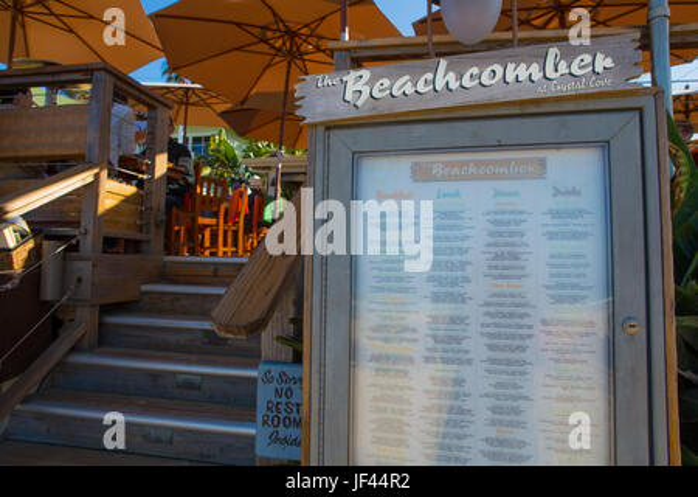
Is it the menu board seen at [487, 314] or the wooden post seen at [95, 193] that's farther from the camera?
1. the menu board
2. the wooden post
2.
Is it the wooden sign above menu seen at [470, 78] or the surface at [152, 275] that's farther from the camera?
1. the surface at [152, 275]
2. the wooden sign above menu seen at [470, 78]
1.
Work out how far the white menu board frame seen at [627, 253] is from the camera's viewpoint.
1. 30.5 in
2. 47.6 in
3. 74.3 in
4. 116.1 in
2.
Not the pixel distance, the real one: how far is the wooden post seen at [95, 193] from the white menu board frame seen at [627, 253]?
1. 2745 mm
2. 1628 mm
1.
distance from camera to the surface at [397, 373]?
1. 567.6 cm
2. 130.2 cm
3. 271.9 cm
2.
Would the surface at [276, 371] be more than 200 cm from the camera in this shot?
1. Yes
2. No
2.
